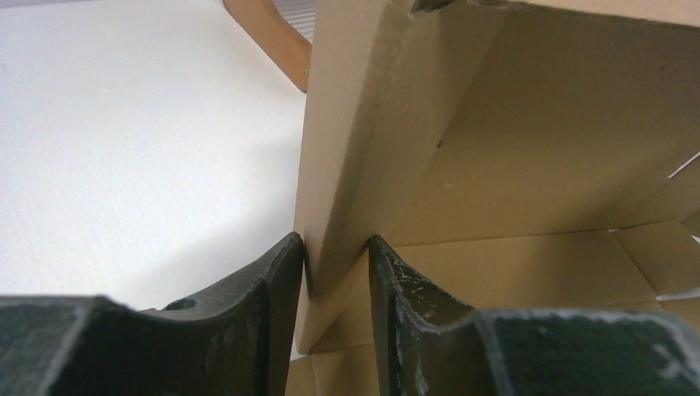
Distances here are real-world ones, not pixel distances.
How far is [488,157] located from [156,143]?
222 mm

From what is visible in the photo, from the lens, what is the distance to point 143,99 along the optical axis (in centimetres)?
27.9

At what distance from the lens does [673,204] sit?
259 mm

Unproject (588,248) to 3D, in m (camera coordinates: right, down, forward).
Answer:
(0.177, 0.036, 0.260)

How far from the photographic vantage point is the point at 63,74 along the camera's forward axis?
0.915 feet

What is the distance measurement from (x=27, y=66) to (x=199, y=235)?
214 millimetres

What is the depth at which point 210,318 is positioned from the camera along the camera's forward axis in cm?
6.1

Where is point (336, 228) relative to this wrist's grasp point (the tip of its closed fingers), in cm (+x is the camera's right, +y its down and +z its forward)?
(0.2, -0.8, -3.1)

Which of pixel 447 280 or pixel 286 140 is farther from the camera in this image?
pixel 286 140

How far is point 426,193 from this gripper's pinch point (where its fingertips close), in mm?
67

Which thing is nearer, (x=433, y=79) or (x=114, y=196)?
(x=433, y=79)

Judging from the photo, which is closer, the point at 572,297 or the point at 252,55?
the point at 572,297

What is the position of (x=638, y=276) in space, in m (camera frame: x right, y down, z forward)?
(0.206, 0.055, 0.251)

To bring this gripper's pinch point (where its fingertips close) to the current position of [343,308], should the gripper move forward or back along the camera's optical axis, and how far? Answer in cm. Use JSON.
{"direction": "forward", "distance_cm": 4.4}

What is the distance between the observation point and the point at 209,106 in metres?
0.29

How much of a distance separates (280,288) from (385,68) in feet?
0.22

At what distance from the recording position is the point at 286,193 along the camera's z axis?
0.25 metres

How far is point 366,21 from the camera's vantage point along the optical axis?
3.15 inches

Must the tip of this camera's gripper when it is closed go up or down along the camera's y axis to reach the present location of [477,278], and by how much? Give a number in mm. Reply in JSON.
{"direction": "down", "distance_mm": 33}

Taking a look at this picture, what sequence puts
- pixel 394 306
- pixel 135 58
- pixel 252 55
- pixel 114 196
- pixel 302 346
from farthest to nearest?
pixel 252 55 > pixel 135 58 > pixel 114 196 > pixel 302 346 > pixel 394 306

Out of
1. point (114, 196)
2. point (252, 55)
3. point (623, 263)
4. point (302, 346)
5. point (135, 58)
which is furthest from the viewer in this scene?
point (252, 55)

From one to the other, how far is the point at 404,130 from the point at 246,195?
164 millimetres

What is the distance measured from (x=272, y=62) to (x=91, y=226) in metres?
0.21

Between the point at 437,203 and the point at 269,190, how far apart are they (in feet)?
0.38

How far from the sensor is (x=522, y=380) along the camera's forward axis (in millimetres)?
30

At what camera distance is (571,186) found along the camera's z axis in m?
0.21

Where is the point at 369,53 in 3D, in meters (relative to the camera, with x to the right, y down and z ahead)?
(0.005, -0.033, 0.080)
